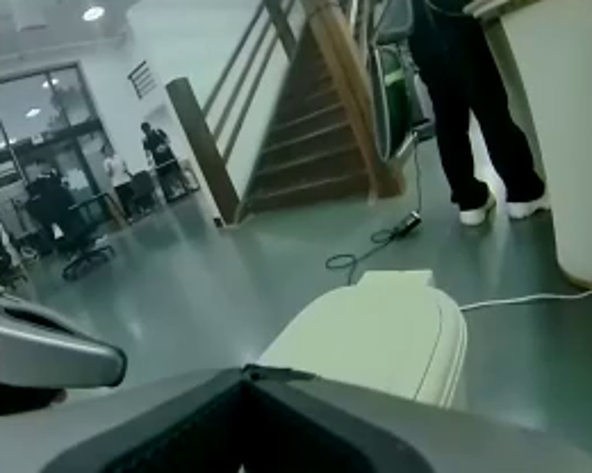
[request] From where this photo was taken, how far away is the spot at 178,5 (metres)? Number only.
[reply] 2.855
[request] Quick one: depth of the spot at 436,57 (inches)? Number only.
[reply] 44.4
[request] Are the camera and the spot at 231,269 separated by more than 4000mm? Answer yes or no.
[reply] no
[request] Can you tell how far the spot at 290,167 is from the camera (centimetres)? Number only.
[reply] 284.7
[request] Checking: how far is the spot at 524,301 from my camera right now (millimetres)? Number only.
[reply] 885
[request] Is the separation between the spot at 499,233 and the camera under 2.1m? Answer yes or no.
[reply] yes
